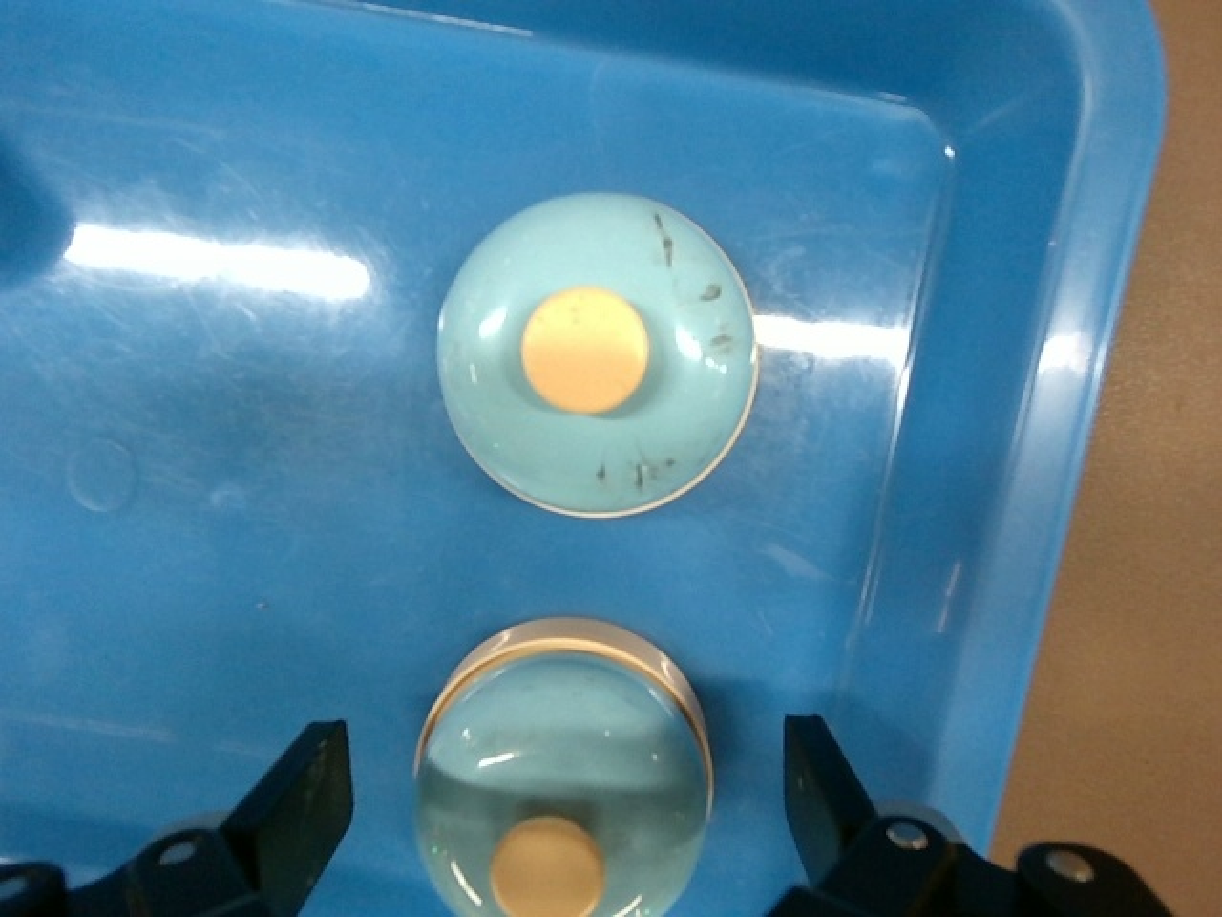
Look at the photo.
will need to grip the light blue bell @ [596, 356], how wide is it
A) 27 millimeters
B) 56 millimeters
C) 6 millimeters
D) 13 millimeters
B)
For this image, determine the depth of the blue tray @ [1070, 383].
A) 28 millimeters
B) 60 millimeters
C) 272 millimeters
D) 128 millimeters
D)
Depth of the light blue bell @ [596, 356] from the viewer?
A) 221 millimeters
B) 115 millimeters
B)
